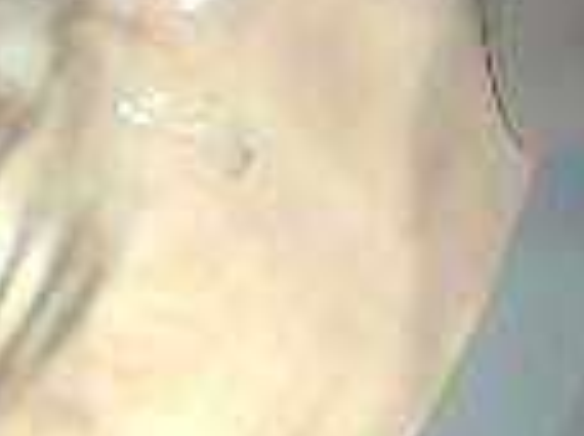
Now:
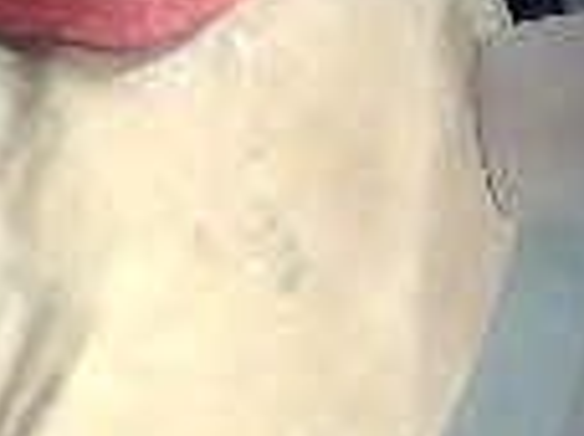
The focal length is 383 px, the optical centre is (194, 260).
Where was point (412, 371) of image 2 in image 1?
[413, 300]
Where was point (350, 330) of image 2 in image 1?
[339, 240]
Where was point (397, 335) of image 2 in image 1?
[394, 255]
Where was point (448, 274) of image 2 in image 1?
[454, 197]
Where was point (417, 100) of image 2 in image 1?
[413, 4]
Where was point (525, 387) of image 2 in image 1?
[541, 345]
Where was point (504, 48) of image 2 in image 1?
out of view
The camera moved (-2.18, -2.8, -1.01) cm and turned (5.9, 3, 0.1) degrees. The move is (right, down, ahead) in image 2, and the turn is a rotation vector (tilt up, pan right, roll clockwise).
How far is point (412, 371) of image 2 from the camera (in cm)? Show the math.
Same point in image 1: (413, 300)
Lens distortion: too large to triangulate
Depth by eye ≈ 23.3 cm
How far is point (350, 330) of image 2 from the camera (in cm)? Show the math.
Same point in image 1: (339, 240)
Lens distortion: too large to triangulate
Depth by eye ≈ 19.1 cm
